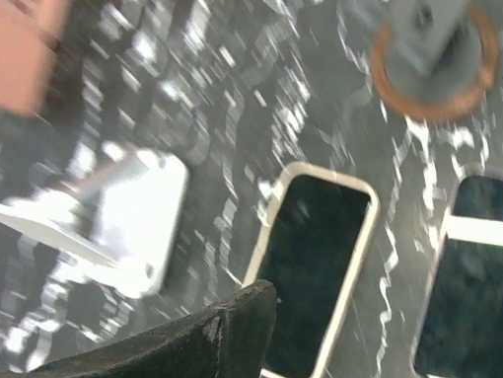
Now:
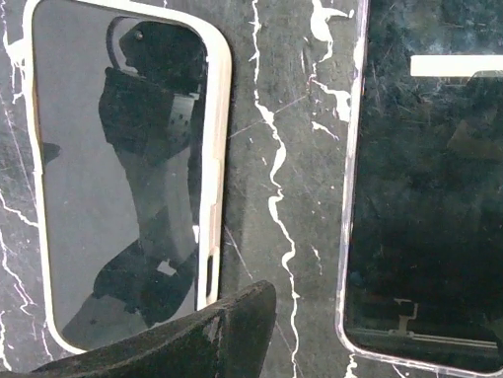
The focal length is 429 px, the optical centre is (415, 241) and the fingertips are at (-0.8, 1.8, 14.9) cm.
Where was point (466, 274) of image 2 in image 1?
[490, 336]
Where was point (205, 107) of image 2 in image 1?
[362, 228]
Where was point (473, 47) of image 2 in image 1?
out of view
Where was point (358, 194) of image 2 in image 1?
[436, 282]
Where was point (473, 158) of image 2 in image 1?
[500, 271]
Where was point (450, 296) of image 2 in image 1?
[479, 350]
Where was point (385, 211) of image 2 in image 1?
[449, 294]
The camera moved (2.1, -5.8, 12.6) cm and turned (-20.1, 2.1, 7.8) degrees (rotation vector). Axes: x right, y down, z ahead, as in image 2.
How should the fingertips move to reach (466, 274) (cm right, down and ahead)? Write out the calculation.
In image 1: (490, 336)
Lens distortion: small
With the camera's turn undone = (490, 336) rotated by (20.1, -2.1, -7.8) degrees = (475, 174)
Shift in y = 174 − 274 = -100 px
Pixels from centre = 174 − 241 = -67 px
Depth = (focal length × move down − pixels from centre × move ahead) / shift = (429 × (-5.8) − (-67) × 12.6) / (-100) = (-2488.2 − (-844.2)) / (-100) = -1644 / (-100) = 16.4 cm
Right of the camera = (x − centre x) × depth / focal length = (466 − 415) × 16.4 / 429 = 1.9 cm
Down from the camera = (y − centre y) × depth / focal length = (274 − 241) × 16.4 / 429 = 1.3 cm
From the fingertips = (right, down, depth) − fingertips = (1.9, 1.3, 16.4) − (-0.8, 1.8, 14.9) = (2.7, -0.5, 1.5) cm
Between the fingers? maybe
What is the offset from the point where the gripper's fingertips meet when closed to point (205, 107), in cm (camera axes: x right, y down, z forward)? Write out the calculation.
In image 1: (362, 228)
Lens distortion: small
With the camera's turn undone = (362, 228) rotated by (20.1, -2.1, -7.8) degrees = (329, 78)
Shift in x = 329 − 205 = 124 px
Pixels from centre = 329 − 415 = -86 px
Depth = (focal length × move right − pixels from centre × move ahead) / shift = (429 × 2.1 − (-86) × 12.6) / 124 = (900.9 − (-1083.6)) / 124 = 1984.5 / 124 = 16.0 cm
Right of the camera = (x − centre x) × depth / focal length = (205 − 415) × 16.0 / 429 = -7.8 cm
Down from the camera = (y − centre y) × depth / focal length = (107 − 241) × 16.0 / 429 = -5.0 cm
From the fingertips = (right, down, depth) − fingertips = (-7.8, -5.0, 16.0) − (-0.8, 1.8, 14.9) = (-7.0, -6.8, 1.1) cm
Between the fingers? no
